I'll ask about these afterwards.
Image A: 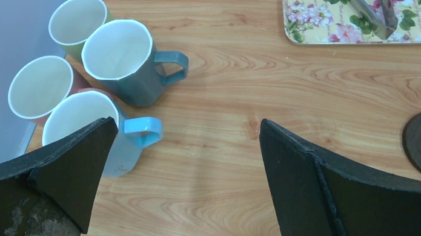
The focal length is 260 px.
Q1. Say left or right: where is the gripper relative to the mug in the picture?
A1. right

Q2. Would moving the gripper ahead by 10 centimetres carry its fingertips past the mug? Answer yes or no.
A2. No.

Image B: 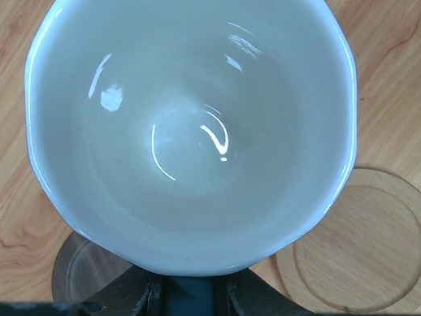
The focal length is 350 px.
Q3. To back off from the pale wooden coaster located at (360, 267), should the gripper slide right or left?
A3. left

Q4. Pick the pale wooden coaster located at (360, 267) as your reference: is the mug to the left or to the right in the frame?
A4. left

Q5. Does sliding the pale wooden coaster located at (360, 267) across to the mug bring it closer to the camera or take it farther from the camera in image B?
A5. closer

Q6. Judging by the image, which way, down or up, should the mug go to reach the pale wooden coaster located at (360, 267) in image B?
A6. down

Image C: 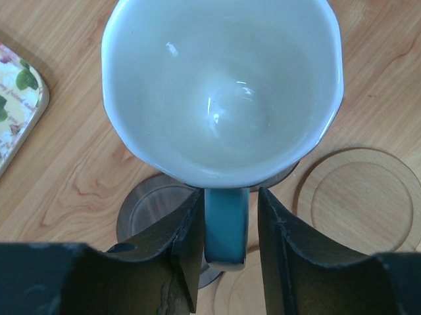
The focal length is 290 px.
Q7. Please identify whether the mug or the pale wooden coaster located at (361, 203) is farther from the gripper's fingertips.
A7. pale wooden coaster

